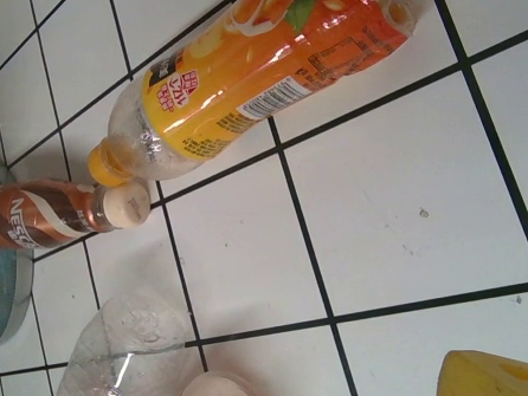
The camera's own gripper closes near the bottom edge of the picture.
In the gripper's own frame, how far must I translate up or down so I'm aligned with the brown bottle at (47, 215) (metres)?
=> 0.086 m down
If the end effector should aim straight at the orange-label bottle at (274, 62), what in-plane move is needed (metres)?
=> 0.032 m right; 0.038 m up
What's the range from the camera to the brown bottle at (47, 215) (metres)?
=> Around 0.344 m
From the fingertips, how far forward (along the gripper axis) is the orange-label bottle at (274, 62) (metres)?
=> Around 0.144 m
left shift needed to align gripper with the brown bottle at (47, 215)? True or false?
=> True
